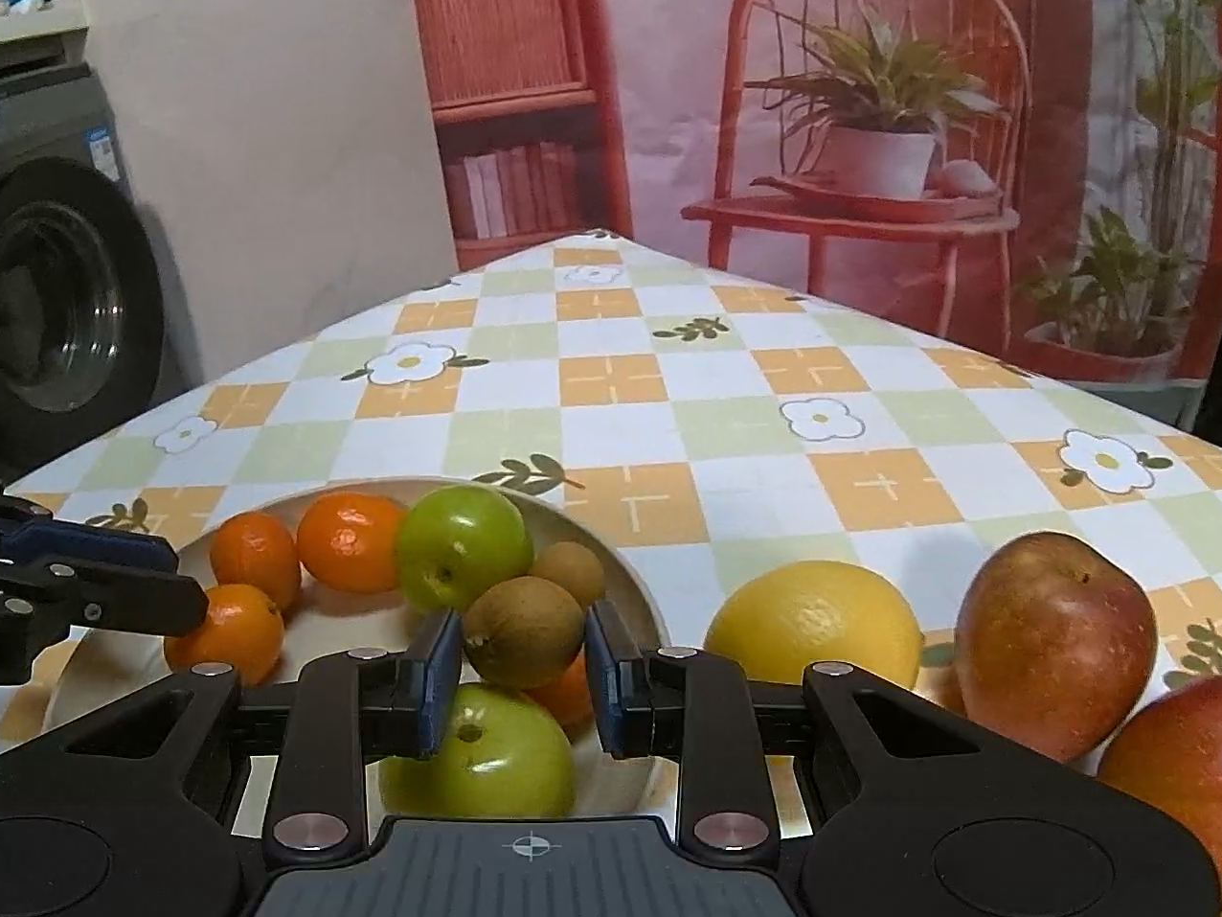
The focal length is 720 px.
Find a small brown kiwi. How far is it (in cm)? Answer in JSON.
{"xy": [579, 569], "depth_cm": 21.4}
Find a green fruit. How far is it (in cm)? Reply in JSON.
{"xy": [505, 759], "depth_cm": 14.7}
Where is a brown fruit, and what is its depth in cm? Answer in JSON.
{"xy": [1052, 633], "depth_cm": 13.9}
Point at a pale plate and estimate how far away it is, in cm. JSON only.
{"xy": [111, 664], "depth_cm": 21.3}
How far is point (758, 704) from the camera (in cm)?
8.8
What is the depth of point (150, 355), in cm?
109.9
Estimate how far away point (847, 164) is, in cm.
73.3
